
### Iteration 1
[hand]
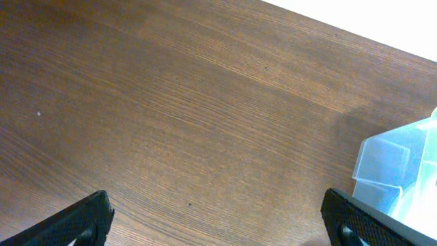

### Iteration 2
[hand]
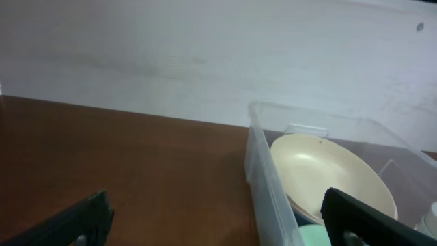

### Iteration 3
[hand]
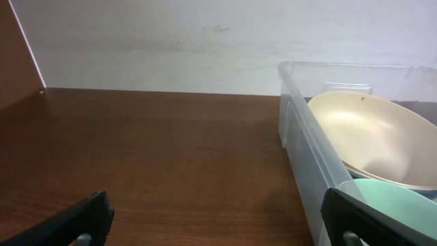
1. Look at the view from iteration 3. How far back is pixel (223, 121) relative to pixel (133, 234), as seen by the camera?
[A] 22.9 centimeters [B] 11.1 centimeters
[A] 22.9 centimeters
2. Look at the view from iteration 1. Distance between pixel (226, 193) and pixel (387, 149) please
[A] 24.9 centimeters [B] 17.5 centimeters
[A] 24.9 centimeters
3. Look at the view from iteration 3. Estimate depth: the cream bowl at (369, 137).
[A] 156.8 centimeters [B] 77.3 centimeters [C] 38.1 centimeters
[C] 38.1 centimeters
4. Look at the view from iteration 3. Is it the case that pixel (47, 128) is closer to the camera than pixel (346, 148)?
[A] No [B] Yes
[A] No
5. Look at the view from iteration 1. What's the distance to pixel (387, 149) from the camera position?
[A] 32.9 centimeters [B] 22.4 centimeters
[A] 32.9 centimeters
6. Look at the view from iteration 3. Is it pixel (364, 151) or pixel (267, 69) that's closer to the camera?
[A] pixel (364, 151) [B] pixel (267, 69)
[A] pixel (364, 151)
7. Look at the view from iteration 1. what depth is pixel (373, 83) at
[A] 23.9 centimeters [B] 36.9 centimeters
[B] 36.9 centimeters
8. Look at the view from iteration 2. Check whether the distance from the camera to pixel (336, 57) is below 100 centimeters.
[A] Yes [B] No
[A] Yes
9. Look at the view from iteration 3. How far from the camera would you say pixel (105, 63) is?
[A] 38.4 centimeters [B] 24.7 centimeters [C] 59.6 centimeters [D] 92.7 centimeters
[C] 59.6 centimeters
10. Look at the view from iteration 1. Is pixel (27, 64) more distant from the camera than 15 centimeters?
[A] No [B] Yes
[B] Yes
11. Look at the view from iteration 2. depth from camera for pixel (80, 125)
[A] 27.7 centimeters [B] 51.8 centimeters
[B] 51.8 centimeters
